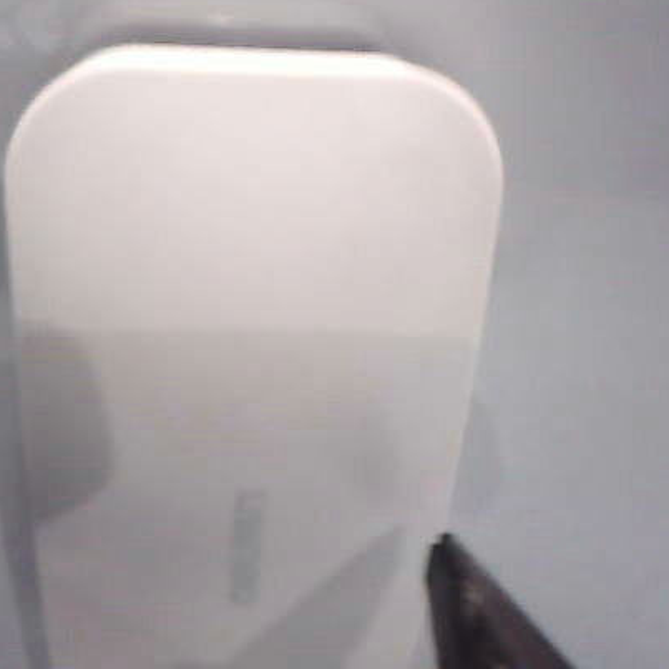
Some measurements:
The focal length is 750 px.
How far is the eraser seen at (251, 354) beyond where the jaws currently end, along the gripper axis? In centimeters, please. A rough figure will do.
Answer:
2
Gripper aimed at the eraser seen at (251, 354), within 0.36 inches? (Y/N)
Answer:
N
